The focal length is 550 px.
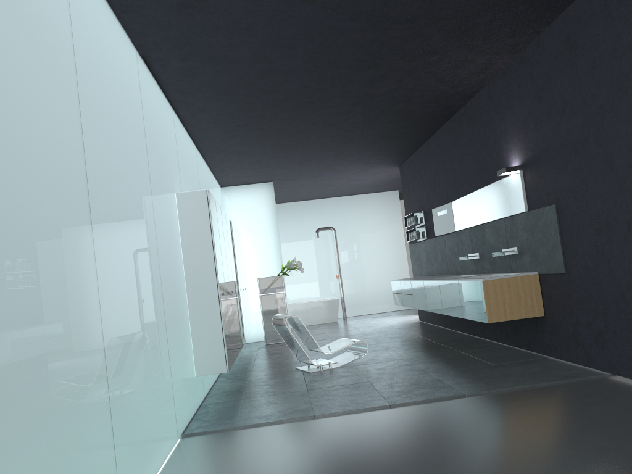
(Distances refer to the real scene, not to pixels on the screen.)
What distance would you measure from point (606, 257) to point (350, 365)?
12.9 ft

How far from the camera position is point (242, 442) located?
4882 millimetres

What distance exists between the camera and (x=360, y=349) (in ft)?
27.6

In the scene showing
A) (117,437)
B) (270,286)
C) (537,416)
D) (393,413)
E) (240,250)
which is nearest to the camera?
(117,437)

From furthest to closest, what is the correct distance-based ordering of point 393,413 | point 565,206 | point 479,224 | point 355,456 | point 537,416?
1. point 479,224
2. point 565,206
3. point 393,413
4. point 537,416
5. point 355,456

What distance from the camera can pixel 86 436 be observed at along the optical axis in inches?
115

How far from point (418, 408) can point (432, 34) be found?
3.89 m

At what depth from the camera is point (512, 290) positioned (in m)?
6.87

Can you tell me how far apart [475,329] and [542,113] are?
168 inches

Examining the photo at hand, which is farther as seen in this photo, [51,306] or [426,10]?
[426,10]

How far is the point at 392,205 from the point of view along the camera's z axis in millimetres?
17307

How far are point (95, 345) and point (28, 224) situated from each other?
98cm

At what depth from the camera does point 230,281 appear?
8183 millimetres

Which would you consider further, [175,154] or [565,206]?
[175,154]

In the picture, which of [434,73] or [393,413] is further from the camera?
[434,73]

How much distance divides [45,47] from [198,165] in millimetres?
6302

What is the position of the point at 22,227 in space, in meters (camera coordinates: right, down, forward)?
(-1.32, -0.10, 2.46)

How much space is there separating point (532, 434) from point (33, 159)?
12.6ft

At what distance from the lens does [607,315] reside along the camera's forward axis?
5.56 m

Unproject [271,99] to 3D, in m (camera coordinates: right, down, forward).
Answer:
(-0.59, -2.00, 7.32)

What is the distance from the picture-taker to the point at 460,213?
370 inches

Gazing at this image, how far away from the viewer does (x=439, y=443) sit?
420 centimetres

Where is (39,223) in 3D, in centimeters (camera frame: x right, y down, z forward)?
(-134, -12, 264)
